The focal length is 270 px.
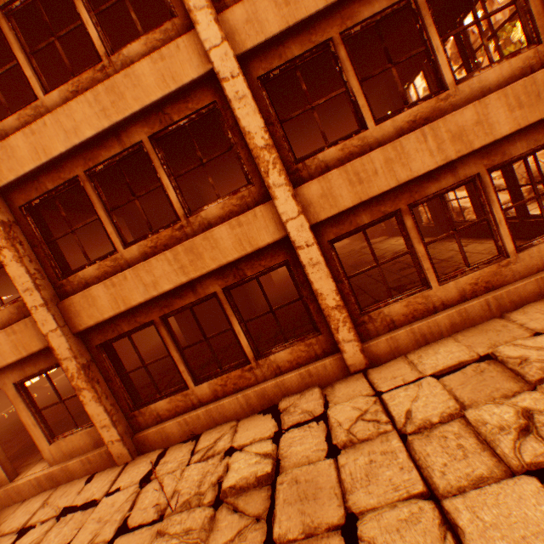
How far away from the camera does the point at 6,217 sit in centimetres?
505

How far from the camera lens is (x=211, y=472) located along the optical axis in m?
4.12

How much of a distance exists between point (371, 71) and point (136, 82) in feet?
21.9

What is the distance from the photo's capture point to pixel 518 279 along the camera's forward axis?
4.78 meters

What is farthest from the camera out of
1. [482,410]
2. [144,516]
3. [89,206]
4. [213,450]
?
[89,206]

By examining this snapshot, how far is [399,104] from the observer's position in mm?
8859

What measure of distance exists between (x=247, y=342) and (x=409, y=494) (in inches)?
129

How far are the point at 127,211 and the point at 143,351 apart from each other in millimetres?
8468

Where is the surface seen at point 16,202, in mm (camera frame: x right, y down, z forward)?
(-4846, -1314, 5160)

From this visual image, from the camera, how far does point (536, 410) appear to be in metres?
2.81

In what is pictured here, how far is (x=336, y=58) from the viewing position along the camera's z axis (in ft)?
14.8

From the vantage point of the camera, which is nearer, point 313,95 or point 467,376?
point 467,376

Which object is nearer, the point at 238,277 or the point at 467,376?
the point at 467,376

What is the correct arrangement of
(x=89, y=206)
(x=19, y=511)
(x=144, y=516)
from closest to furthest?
(x=144, y=516)
(x=19, y=511)
(x=89, y=206)

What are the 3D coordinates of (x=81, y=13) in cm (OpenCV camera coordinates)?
(-324, -440, 462)

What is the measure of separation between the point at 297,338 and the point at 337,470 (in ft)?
7.56

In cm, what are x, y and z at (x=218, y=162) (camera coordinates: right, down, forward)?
(-184, -379, 944)

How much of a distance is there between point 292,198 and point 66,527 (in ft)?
21.5

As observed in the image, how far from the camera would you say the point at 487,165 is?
4555mm

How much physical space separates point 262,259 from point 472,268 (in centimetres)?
376

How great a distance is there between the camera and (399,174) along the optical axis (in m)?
4.54

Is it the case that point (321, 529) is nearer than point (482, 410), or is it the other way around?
point (321, 529)

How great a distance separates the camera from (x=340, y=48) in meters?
4.45
